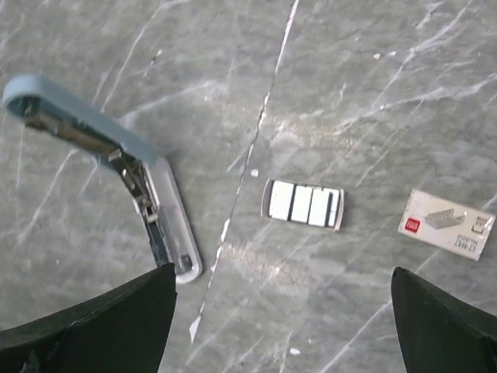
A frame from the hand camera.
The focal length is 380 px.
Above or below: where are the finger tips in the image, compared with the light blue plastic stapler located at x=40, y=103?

below

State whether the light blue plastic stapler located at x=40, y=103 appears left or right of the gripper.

left

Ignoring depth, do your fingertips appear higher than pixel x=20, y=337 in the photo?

yes

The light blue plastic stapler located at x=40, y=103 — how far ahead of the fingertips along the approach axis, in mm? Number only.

107

